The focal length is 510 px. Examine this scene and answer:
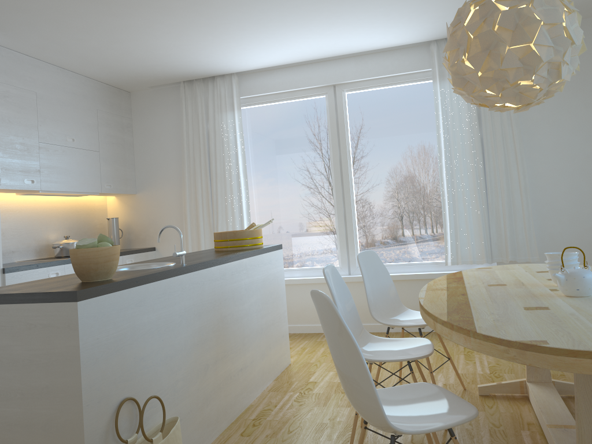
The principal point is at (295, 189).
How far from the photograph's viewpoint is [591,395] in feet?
5.88

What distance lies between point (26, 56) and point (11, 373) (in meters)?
3.28

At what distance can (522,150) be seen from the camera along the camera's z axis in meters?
4.55

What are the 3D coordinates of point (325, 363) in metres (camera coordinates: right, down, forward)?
(0.23, 1.36, 4.01)

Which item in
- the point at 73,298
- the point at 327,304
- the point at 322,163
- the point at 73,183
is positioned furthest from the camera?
the point at 322,163

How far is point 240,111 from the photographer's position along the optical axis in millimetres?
5367

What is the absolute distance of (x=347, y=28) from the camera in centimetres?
430

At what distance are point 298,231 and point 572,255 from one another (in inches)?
123

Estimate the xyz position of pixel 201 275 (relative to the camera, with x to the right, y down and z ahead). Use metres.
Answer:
(-0.51, 0.46, 2.76)

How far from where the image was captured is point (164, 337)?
2359 mm

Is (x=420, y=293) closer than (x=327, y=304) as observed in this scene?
No

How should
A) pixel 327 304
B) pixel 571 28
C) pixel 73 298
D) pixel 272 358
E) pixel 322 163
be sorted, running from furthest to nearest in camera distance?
pixel 322 163 → pixel 272 358 → pixel 571 28 → pixel 73 298 → pixel 327 304

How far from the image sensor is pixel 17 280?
380 cm

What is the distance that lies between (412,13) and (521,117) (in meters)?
1.45

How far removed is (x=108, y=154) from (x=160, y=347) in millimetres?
3434

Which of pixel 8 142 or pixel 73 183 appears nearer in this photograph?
pixel 8 142

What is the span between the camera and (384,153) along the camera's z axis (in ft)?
16.6

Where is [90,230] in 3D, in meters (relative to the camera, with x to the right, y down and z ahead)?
(-2.21, 0.44, 5.51)

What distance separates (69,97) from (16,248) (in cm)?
146

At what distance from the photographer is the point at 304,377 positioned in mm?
3700

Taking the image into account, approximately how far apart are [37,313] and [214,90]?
383 cm

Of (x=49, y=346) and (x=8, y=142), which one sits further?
(x=8, y=142)

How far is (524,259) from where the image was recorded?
4.49 m
